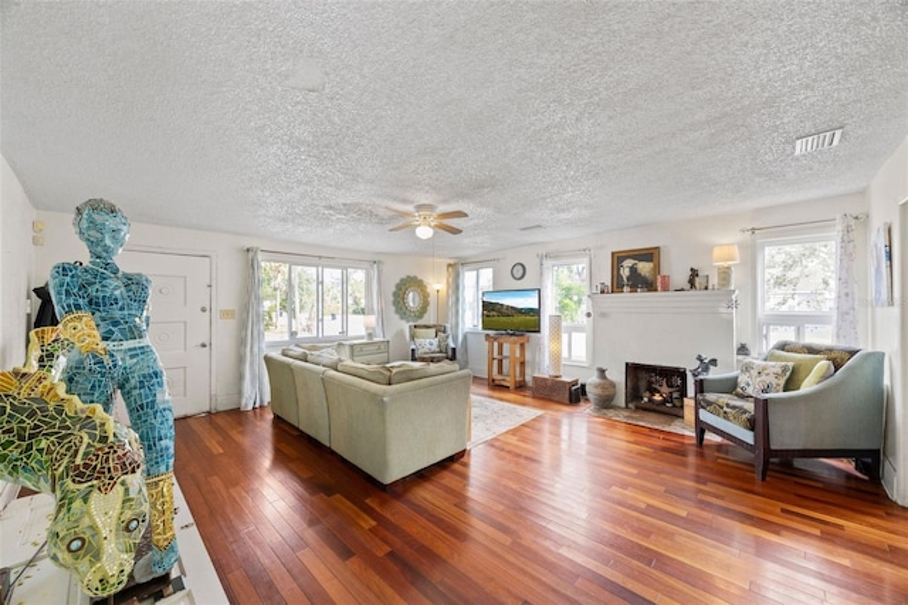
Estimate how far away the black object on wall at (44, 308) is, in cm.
304.5
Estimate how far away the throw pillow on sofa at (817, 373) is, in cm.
272.7
